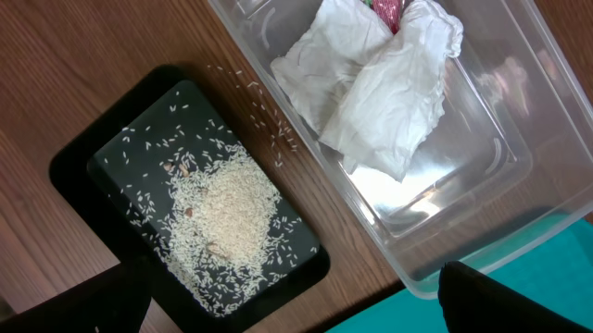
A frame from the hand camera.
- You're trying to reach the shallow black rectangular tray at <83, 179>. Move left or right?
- Going by the photo, left.
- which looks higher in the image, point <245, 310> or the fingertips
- The fingertips are higher in the image.
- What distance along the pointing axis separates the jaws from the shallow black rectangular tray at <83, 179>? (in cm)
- Looks like 23 cm.
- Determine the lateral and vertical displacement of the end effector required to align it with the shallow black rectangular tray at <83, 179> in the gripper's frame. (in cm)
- You'd move 24 cm left and 9 cm down.
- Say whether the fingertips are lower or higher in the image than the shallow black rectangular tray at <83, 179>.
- The fingertips are lower in the image.
